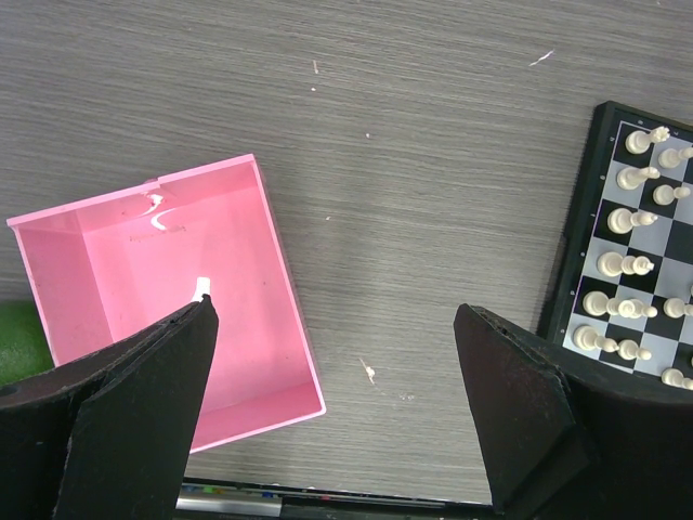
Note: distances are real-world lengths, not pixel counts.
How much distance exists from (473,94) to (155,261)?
285 millimetres

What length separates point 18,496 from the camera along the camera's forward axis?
0.06 m

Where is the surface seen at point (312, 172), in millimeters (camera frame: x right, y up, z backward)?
(-28, 70, -334)

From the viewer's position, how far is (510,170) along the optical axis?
346mm

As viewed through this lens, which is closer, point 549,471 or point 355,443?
point 549,471

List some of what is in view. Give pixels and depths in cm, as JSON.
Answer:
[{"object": "pink box", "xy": [108, 325], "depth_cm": 32.2}]

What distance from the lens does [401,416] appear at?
0.34 metres

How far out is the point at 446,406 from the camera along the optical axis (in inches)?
13.59

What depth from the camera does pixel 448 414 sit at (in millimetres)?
346

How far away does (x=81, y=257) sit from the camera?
1.019ft

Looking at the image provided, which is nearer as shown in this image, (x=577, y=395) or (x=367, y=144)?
(x=577, y=395)

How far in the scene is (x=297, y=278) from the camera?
13.18 inches

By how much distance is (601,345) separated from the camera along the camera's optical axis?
0.33 meters

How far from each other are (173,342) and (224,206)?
0.23 metres

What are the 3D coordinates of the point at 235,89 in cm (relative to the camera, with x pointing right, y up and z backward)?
(-8.7, 13.5, -32.9)

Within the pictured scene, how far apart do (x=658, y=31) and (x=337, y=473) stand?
1.486ft

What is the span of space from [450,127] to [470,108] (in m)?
0.02
